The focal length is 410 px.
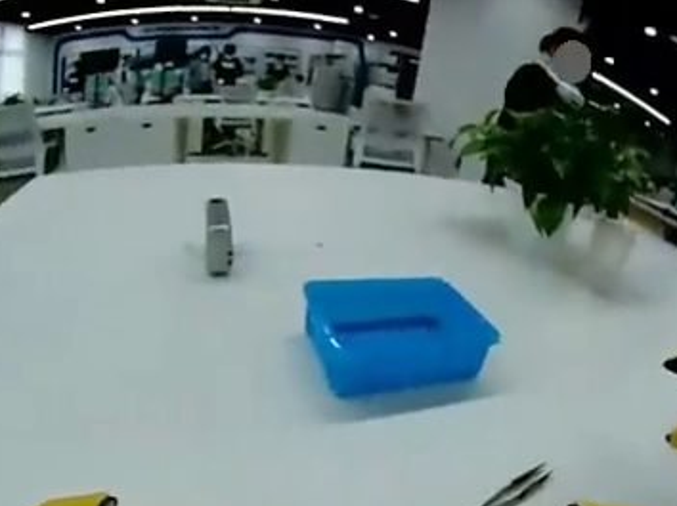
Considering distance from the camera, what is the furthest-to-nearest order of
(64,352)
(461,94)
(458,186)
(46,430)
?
(461,94) → (458,186) → (64,352) → (46,430)

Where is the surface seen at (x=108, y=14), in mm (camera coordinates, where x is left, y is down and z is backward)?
(3335, -3652, -4470)

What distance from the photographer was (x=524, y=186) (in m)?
0.702

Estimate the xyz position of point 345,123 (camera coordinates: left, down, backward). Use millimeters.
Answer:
(-45, -918, -2739)

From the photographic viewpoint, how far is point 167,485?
22.4 cm

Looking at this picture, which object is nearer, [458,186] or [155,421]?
[155,421]

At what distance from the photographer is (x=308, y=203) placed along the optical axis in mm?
814

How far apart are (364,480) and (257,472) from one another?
7.8cm

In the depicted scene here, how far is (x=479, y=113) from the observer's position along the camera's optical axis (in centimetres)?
292.9

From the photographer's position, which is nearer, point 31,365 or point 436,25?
point 31,365

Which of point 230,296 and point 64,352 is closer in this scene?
point 64,352

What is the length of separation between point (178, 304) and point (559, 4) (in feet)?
11.823

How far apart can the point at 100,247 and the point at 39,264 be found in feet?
0.335

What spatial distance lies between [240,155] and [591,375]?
4.953m

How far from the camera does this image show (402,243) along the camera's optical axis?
0.685m

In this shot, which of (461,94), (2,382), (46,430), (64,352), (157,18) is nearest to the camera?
(46,430)

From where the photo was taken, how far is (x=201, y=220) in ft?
2.191

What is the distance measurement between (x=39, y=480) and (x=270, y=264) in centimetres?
40.0

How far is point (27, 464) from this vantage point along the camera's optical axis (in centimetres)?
20.4

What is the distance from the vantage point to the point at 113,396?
28.9 centimetres

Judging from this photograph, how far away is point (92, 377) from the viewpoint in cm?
30.3

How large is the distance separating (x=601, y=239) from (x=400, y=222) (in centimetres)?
38.7

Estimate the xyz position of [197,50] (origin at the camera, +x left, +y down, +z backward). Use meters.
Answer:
(1.924, -2.870, -4.875)
